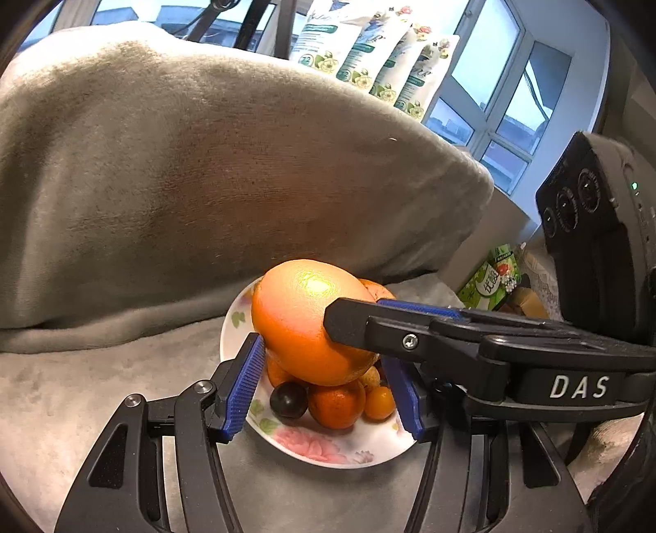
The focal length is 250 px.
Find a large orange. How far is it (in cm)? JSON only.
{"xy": [292, 297], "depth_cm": 11.4}
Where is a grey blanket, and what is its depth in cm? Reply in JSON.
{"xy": [165, 169], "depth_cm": 9.3}
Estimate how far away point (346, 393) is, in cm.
14.3
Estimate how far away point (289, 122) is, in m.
0.12
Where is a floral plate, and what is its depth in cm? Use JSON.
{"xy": [363, 445], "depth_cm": 13.7}
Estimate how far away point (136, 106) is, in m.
0.07
